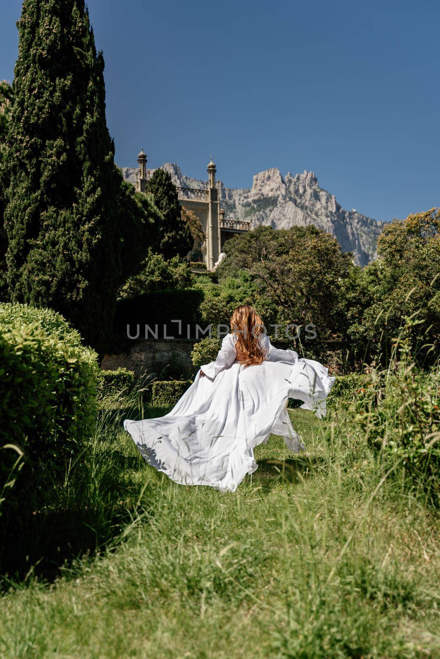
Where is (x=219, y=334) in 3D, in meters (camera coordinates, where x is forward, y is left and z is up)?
(12.12, 0.01, -0.12)

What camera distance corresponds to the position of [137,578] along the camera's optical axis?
7.82 feet

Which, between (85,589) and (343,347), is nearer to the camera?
(85,589)

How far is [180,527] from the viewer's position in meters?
2.79

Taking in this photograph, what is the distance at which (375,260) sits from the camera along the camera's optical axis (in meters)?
15.3

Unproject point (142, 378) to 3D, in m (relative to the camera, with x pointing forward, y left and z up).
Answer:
(12.84, 2.09, -1.32)

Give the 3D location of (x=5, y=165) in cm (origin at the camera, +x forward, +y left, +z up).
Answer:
(942, 421, 322)

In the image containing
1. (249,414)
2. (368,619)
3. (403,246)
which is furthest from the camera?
(403,246)

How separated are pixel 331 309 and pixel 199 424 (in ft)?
29.3

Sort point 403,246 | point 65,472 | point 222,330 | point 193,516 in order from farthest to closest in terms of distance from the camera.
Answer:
point 403,246 > point 222,330 > point 65,472 > point 193,516

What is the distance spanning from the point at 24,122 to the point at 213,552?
9.06 metres

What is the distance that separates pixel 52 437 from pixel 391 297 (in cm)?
1070

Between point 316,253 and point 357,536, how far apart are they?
10.7 meters

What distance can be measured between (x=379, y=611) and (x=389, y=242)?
2248 cm

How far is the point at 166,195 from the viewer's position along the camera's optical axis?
26.1 metres

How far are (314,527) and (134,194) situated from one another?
11.8 metres

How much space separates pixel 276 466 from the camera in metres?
5.06

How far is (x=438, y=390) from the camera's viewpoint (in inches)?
132

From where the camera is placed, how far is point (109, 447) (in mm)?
4648

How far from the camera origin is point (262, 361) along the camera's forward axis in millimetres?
5117

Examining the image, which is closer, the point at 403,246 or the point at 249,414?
the point at 249,414

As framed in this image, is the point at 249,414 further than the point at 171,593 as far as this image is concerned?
Yes

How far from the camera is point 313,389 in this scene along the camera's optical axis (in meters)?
4.04
